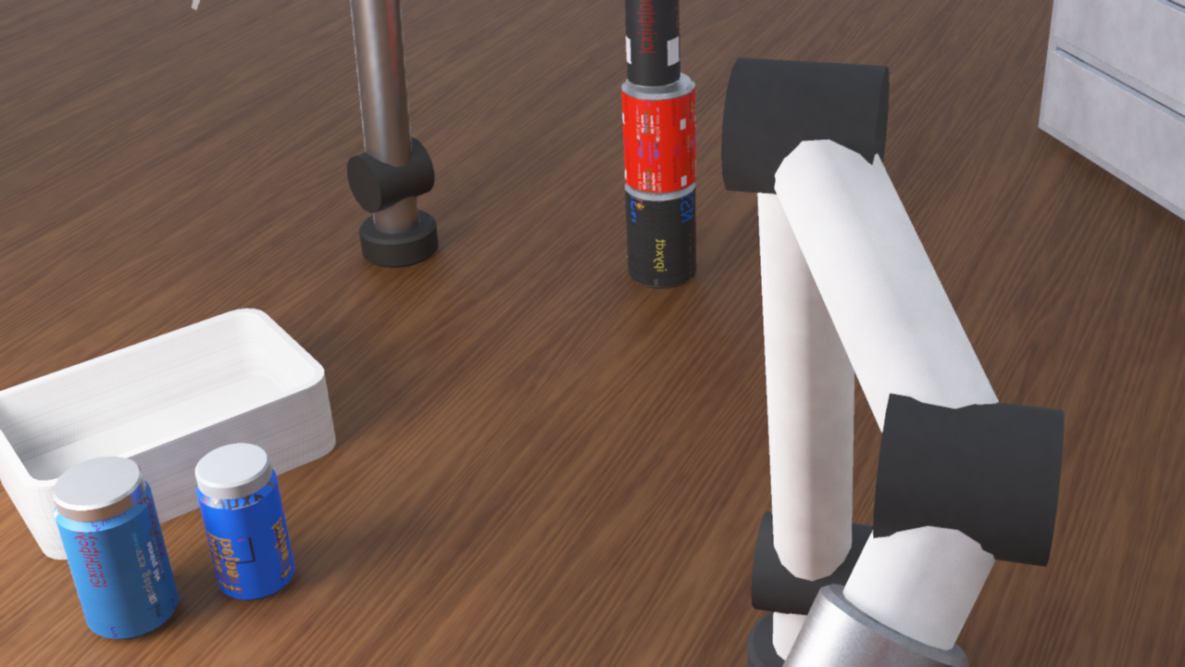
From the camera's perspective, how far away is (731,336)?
143.8 centimetres

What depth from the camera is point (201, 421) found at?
134.8cm

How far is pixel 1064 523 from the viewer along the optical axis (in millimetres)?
1166

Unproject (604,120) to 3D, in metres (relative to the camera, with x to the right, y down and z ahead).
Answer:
(0.017, -0.285, 1.926)

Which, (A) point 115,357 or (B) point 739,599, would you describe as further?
(A) point 115,357

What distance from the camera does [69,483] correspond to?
41.64 inches

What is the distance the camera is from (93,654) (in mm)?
1088

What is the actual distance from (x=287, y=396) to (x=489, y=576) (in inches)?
9.89

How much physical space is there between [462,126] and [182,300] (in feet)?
1.72

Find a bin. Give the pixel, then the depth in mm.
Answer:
(163, 406), 1367 mm

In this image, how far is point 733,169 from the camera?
27.53 inches

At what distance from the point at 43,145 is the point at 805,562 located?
140.2 centimetres

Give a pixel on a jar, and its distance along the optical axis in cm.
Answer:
(244, 521), 108.7 cm

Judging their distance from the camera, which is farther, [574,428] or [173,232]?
[173,232]

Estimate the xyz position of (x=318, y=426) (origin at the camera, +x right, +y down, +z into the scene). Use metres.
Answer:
(-0.245, 0.083, 1.278)

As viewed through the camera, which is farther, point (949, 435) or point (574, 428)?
point (574, 428)

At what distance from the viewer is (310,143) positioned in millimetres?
1909

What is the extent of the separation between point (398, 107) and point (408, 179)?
83 millimetres

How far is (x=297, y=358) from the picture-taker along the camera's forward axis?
1309mm
